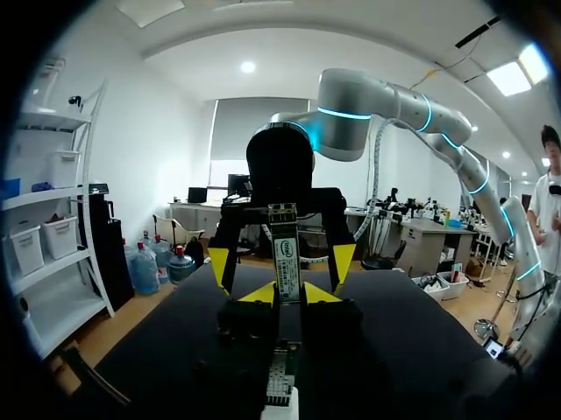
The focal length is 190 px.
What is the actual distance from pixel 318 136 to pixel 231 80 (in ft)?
8.694

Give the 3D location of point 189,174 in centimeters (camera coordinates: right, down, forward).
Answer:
(-169.3, -67.2, 276.4)

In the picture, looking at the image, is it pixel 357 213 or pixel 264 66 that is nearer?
pixel 264 66

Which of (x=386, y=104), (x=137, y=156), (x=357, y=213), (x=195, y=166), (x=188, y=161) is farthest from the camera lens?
(x=195, y=166)

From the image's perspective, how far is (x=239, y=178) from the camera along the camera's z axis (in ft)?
8.400

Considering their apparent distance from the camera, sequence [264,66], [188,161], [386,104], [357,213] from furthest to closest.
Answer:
[188,161]
[357,213]
[264,66]
[386,104]

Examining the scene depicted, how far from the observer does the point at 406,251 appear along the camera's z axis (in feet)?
5.447

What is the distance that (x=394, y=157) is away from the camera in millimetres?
2659

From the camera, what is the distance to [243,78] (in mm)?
2007

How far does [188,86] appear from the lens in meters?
1.995

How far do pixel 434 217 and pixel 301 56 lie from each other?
2.937 metres

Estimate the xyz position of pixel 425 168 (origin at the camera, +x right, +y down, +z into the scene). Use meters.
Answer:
(2.422, -0.812, 2.554)

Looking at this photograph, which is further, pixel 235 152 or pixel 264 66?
pixel 235 152

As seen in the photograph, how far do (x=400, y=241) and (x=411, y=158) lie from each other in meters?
1.691

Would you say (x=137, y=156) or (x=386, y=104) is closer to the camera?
(x=386, y=104)

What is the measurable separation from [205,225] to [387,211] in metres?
2.901

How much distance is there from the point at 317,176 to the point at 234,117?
5.758 feet

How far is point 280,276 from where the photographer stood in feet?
0.340

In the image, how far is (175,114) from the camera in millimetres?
2039

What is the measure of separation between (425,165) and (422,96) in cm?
319.4

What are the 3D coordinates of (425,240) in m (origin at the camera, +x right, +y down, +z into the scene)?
(1.369, 0.264, 1.474)

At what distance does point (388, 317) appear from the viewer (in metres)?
0.320

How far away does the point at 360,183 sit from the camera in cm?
282.3
